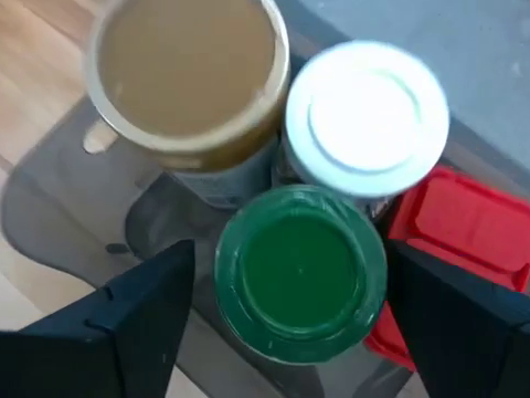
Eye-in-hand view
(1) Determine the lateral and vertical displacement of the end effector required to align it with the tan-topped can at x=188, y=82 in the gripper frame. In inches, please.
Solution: left by 1.2 in, up by 2.0 in
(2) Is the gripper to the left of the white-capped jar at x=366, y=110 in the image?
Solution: yes
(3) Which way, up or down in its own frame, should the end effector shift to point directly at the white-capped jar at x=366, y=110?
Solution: up
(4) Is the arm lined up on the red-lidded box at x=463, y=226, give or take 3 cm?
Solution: no
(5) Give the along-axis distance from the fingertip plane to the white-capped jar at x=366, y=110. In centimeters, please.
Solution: 0.6 cm
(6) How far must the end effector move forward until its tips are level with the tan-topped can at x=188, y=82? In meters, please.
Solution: 0.007 m
